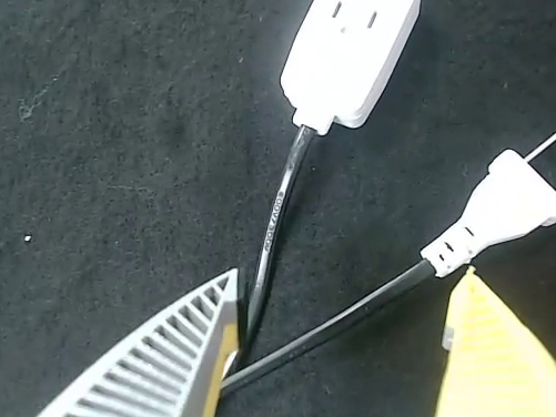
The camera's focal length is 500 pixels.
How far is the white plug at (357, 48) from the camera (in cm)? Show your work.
Actual span ≈ 3.2 cm
Opposite edges: (303, 22), (394, 66)
Span in the image = √((394 − 303)² + (66 − 22)²) = 101 px
Depth = focal length × actual span ÷ span in the image = 500 × 3.2 ÷ 101 = 15.8 cm
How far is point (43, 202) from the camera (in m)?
0.190
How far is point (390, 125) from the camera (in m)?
0.166
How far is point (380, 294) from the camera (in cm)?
15.5
